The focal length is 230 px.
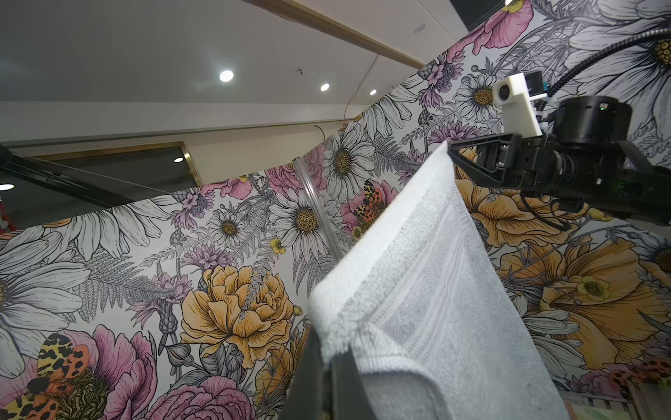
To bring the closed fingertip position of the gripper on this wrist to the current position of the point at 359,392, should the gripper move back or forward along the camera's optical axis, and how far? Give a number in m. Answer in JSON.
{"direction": "back", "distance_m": 0.032}

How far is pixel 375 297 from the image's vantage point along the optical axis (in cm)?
9.3

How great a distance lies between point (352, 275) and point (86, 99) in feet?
8.03

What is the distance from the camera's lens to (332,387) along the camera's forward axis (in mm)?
67

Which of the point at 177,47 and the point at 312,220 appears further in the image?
the point at 177,47

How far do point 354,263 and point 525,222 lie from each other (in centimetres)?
75.6

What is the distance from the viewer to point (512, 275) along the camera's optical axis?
2.259 ft

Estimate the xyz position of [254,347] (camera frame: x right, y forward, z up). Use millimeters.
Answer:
(-223, 727, -418)

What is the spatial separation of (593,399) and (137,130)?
111.70 inches

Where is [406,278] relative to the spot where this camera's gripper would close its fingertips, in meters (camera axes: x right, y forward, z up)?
(0.040, 0.021, 0.016)

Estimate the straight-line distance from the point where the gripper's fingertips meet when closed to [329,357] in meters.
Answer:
0.02

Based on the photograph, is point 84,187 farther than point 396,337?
Yes

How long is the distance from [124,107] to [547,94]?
2575mm

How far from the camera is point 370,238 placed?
11.2cm

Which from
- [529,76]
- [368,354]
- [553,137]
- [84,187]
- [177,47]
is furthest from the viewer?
[177,47]

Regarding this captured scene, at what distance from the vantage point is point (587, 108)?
0.971ft

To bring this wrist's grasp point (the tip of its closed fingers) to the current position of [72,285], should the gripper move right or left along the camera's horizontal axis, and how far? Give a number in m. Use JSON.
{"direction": "left", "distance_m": 0.552}

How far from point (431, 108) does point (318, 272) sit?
69.5 centimetres

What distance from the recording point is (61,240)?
520mm

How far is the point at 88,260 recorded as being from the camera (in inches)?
21.26

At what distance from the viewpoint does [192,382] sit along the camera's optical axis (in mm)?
600

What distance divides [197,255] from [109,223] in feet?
0.71

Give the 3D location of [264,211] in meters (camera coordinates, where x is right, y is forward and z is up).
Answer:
(-0.239, 0.897, -0.032)

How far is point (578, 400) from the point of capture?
2.148 feet

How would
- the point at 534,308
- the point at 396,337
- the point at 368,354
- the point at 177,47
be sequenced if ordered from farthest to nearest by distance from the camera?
the point at 177,47, the point at 534,308, the point at 396,337, the point at 368,354

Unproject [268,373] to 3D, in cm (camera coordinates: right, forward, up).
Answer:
(-18.1, 73.2, -49.6)

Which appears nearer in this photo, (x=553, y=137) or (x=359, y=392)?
(x=359, y=392)
